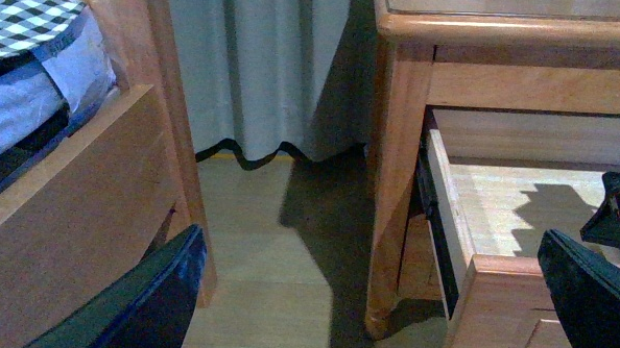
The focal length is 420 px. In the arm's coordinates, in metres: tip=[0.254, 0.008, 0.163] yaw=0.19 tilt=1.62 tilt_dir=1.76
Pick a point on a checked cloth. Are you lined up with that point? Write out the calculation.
Checked cloth: pixel (36, 9)
Going straight down, the gripper lands: below the image
Gap right in the image ≈ -0.279 m
Gap up in the image ≈ 0.315 m
Image right, in the arm's axes = (cos(yaw), sin(yaw)) = (cos(0.19), sin(0.19)) = (0.982, 0.189)
Image up, in the arm's axes = (-sin(yaw), cos(yaw)) = (-0.189, 0.982)
Move = gap right × image right + gap up × image up = -0.279 × (0.982, 0.189) + 0.315 × (-0.189, 0.982) = (-0.334, 0.257) m
Target = tip + move = (0.254, 0.008) + (-0.334, 0.257) = (-0.080, 0.265) m
Length of the move = √((-0.334)² + 0.257²) = 0.421 m
Lined up (within 0.02 m)? 0.421 ≥ 0.02, so no
